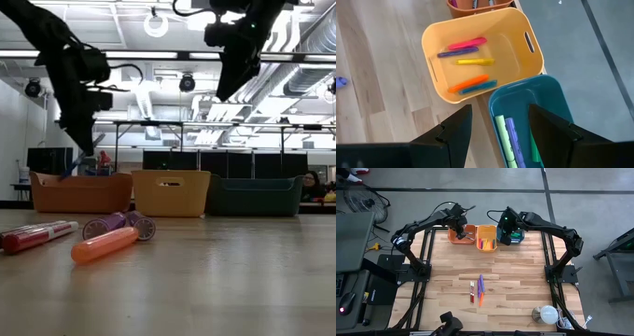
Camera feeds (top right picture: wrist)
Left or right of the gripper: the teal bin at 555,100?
It's right for the teal bin at 555,100.
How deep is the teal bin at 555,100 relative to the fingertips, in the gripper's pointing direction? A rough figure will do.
178 mm or so.
